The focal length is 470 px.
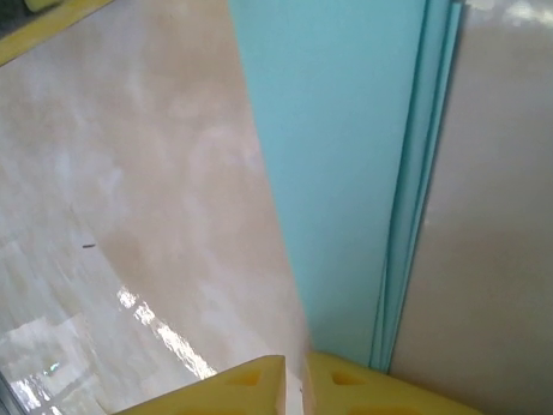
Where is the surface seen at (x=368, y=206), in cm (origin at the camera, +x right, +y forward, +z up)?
(1.4, 7.4, 0.0)

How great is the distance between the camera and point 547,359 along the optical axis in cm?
6.0

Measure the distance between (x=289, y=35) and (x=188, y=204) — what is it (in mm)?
47

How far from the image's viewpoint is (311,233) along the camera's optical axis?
3.28 inches

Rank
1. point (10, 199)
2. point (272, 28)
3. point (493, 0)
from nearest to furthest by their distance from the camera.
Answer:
1. point (493, 0)
2. point (272, 28)
3. point (10, 199)

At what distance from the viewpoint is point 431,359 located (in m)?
0.073

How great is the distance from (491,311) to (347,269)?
24 mm

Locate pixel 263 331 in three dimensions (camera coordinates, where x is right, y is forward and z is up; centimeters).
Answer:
(-0.3, 10.0, -2.6)

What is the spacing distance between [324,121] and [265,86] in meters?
0.014

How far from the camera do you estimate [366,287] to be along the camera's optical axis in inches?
3.07

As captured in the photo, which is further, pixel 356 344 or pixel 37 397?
pixel 37 397

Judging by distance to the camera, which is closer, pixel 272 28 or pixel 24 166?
pixel 272 28

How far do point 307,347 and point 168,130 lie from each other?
5.5 centimetres

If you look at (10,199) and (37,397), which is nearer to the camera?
(10,199)

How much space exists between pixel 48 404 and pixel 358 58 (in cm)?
24.2

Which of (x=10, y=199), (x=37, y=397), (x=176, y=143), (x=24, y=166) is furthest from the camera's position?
(x=37, y=397)

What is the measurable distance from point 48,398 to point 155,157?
18.2 cm

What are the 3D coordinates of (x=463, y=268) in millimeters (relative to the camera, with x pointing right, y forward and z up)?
(26, 65, -9)

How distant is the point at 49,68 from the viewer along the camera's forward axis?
136mm

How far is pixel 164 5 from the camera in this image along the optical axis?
9.4cm

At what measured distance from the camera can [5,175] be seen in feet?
0.615

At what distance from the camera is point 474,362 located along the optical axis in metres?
0.068

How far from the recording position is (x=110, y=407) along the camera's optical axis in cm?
17.7
